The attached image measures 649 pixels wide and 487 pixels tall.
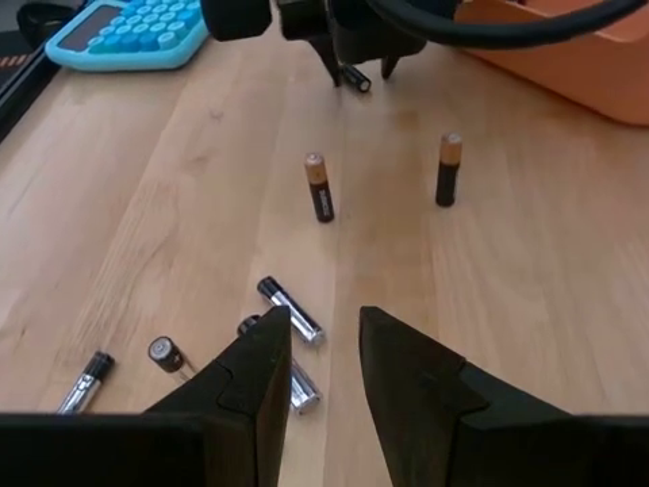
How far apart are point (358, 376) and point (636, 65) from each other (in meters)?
0.207

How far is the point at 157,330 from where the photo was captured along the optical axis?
21.7cm

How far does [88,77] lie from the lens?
0.406 m

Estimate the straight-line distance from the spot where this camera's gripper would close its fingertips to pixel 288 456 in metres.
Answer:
0.091

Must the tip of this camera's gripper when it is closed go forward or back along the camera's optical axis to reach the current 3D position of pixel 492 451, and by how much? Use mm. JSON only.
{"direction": "back", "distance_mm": 58}

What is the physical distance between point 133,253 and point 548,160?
0.244 metres

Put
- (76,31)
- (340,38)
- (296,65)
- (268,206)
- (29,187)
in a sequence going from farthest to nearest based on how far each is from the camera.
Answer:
(76,31)
(296,65)
(29,187)
(268,206)
(340,38)

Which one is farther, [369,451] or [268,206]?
[268,206]

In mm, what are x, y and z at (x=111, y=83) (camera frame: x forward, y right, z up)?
(391, -197, 148)

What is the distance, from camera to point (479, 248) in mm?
222

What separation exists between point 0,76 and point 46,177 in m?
2.877

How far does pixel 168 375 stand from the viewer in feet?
0.658

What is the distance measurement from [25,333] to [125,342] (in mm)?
64

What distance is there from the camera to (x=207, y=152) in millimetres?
305

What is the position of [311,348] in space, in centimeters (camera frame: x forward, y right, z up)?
(20.0, -0.6, -4.8)

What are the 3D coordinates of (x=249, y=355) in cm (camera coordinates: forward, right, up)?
(7.5, -1.3, -1.9)

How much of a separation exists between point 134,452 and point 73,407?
192 mm

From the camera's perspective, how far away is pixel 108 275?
0.245 m

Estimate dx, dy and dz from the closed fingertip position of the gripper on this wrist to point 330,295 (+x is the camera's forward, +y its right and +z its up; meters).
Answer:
(0.106, 0.001, -0.005)

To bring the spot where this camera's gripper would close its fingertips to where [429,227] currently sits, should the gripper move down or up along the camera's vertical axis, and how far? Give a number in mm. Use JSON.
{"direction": "up", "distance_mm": 28}

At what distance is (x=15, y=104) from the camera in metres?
0.378

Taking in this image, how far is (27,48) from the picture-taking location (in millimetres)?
2620

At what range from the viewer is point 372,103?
1.018 ft

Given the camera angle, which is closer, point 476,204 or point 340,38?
point 340,38

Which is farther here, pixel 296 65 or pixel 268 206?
pixel 296 65

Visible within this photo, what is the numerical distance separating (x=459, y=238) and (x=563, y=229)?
0.049 meters

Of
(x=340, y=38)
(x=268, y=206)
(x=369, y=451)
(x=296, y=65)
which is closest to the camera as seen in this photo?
(x=369, y=451)
